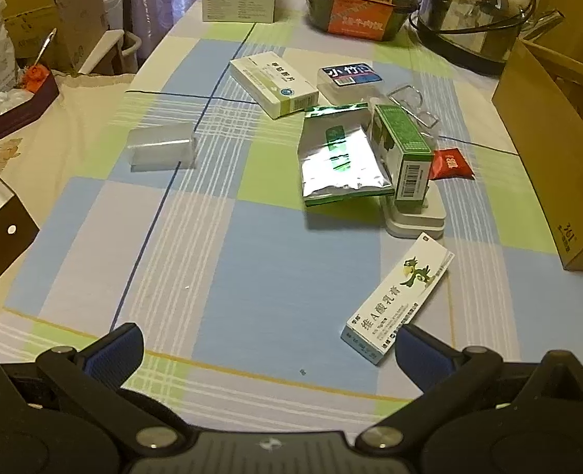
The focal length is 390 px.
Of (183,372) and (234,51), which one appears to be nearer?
(183,372)

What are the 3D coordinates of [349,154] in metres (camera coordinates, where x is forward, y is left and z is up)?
(0.357, -0.055, 0.078)

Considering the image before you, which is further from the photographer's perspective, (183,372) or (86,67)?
(86,67)

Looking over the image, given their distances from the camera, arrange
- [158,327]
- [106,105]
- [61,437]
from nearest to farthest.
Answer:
[61,437] < [158,327] < [106,105]

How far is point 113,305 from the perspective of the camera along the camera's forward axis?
0.987 ft

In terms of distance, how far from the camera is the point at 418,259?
32.9cm

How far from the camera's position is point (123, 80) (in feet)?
3.11

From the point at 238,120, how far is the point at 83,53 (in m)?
1.02

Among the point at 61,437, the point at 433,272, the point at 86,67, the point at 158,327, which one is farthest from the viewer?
the point at 86,67

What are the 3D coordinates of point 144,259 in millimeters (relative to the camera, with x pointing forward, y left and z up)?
(332, 133, -20)

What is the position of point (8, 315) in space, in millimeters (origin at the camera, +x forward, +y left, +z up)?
(277, 256, -73)

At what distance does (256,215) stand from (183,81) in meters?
0.26

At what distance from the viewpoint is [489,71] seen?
0.61 metres

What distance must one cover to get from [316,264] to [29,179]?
0.73 metres

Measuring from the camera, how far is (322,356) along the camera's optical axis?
0.974 ft

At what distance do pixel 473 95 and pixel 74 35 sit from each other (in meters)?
1.18

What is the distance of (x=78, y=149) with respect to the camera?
2.543ft

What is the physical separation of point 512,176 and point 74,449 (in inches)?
21.31

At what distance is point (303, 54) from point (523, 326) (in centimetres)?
50.4

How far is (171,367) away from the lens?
0.911 ft

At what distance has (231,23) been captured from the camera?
62.2 centimetres

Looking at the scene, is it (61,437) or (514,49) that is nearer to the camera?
(61,437)

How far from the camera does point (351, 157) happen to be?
0.35 meters
